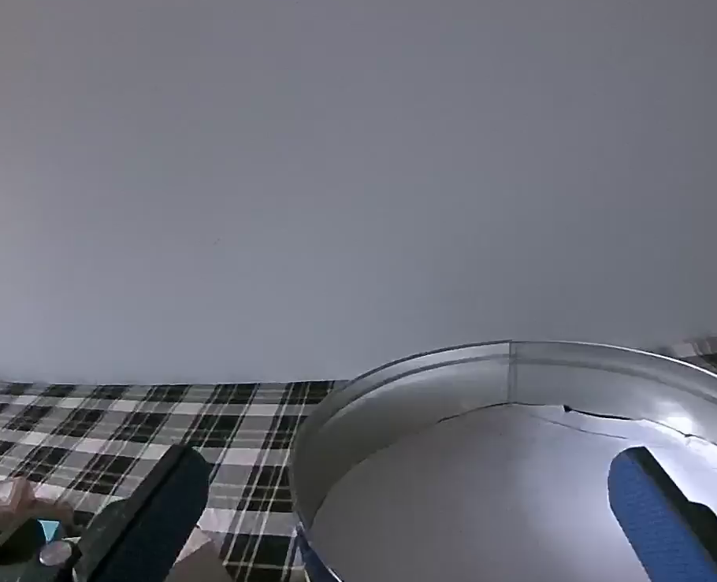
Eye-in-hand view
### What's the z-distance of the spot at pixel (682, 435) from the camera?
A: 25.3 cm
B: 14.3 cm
A

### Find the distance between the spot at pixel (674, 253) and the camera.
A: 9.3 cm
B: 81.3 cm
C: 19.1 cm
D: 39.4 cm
D

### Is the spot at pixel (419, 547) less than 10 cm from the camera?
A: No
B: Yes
A

